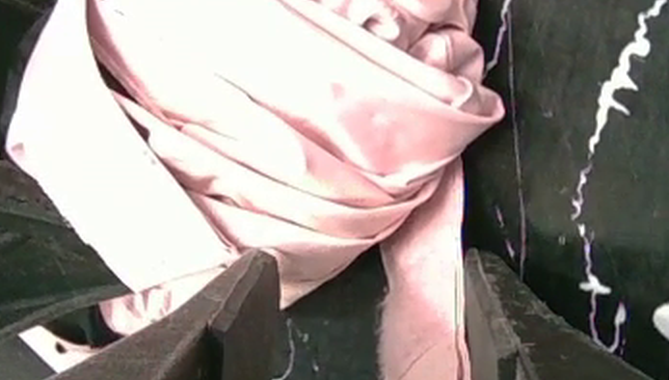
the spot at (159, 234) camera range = 6.0 in
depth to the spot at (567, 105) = 5.4 in
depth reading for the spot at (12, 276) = 6.9 in
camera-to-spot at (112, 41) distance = 5.6 in
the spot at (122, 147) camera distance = 5.6 in
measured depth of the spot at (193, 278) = 6.3 in
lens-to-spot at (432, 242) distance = 6.1 in
